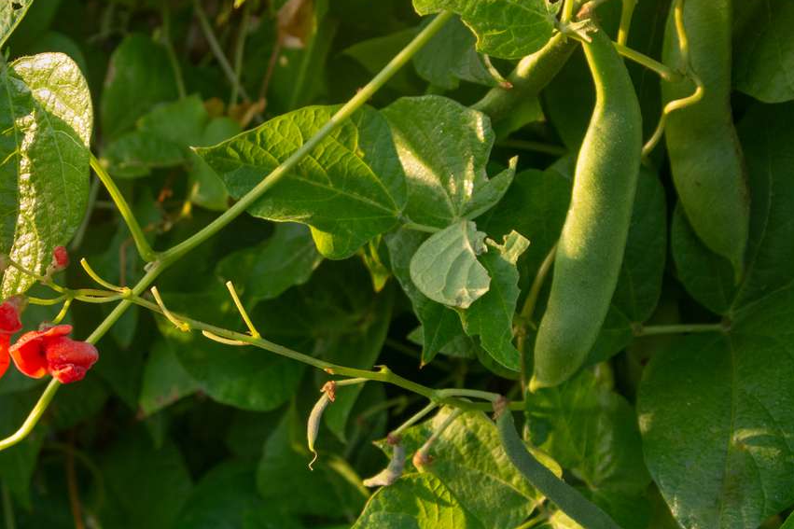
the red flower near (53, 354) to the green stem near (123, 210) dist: 59 mm
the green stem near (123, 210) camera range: 563 mm
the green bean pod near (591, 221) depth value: 526 mm
